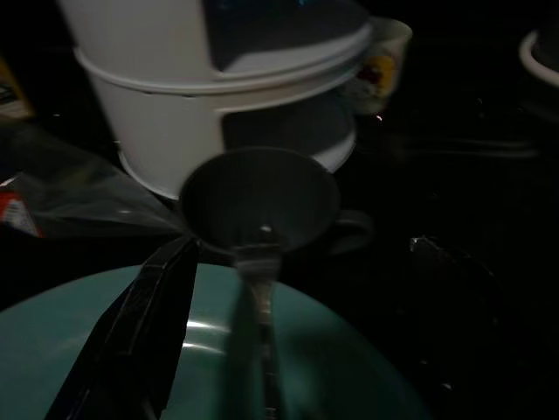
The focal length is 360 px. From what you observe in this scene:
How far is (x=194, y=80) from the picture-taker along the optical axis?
222 millimetres

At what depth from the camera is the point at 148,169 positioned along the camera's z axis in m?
0.285

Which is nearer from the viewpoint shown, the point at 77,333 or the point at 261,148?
the point at 77,333

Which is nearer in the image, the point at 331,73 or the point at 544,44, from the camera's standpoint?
the point at 331,73

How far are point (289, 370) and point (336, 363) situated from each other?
0.066 feet

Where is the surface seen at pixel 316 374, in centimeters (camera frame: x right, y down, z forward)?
(1.5, 7.0, 14.8)

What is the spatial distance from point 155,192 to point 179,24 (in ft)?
0.442

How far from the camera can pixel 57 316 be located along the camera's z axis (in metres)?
0.161

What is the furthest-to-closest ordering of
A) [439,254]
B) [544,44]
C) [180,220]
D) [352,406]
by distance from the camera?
[544,44] > [180,220] > [352,406] > [439,254]

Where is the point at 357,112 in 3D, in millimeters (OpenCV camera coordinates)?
(85, -106, 399)

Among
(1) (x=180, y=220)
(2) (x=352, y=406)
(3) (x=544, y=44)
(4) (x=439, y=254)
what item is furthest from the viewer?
(3) (x=544, y=44)

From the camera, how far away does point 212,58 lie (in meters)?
0.216

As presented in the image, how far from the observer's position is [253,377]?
0.153m

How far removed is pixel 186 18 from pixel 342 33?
0.124 meters

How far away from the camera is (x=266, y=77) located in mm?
226

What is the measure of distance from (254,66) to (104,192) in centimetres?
14.5

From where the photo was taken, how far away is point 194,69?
21.7cm

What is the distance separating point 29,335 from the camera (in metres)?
0.156

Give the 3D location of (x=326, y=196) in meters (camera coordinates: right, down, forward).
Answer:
(0.027, -0.006, 0.217)

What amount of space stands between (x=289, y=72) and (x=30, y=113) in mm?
327

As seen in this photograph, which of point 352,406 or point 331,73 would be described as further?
point 331,73

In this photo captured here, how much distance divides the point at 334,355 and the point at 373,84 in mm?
309

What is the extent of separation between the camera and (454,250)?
94mm
